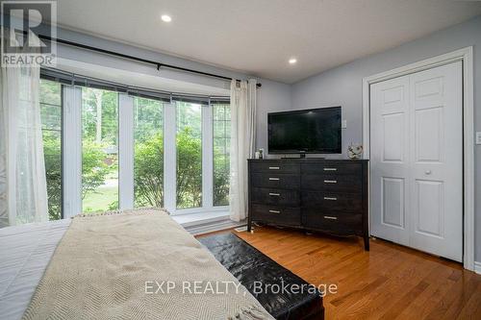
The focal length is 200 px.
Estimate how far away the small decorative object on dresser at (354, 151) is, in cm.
241.0
